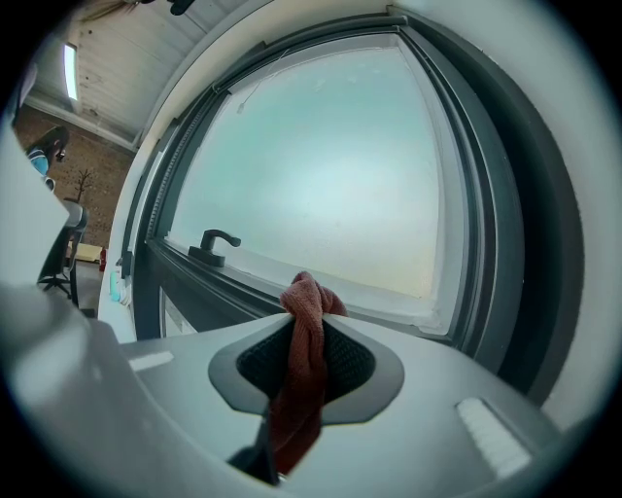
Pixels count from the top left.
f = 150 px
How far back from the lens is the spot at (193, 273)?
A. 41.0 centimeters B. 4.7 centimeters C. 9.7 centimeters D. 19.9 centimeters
D

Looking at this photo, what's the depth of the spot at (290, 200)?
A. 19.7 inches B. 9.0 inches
B

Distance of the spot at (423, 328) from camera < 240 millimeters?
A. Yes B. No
A

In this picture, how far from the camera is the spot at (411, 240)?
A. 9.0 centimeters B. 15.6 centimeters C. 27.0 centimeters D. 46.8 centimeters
B

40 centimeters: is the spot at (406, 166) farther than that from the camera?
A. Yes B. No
B

